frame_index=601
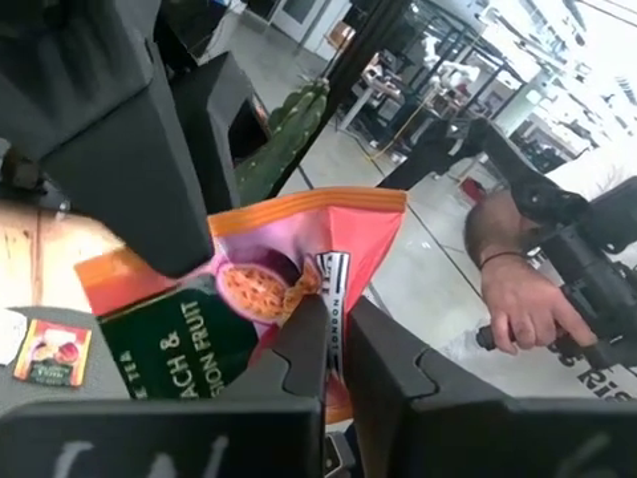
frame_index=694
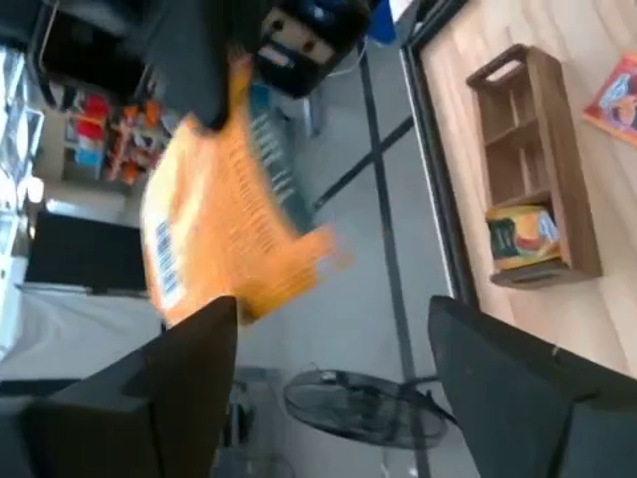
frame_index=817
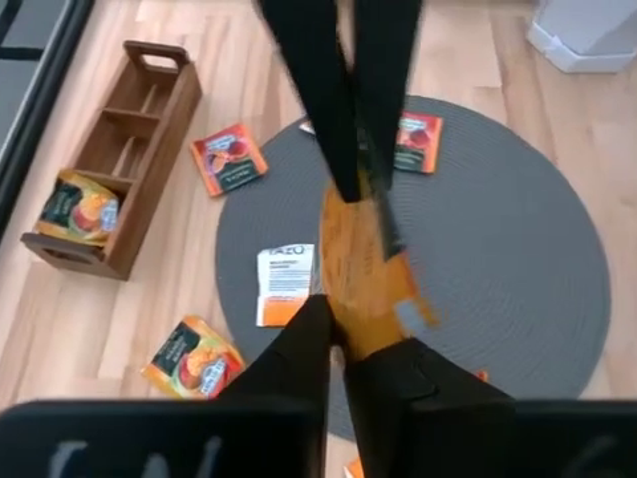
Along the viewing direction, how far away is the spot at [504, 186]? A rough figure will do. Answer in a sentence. Measured from the camera, the spot at [504, 186] is 46 centimeters away.
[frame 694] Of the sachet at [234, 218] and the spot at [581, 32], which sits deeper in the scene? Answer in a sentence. When the sachet at [234, 218] and the spot at [581, 32] are compared by camera distance, the farther is the spot at [581, 32].
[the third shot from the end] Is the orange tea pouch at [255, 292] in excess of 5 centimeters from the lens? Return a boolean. True
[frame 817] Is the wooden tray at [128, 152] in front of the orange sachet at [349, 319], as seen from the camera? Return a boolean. False
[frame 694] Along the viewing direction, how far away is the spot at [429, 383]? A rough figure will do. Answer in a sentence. Relative to the camera, the spot at [429, 383] sits at a depth of 166 centimeters.
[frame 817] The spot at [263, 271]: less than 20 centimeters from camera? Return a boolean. False
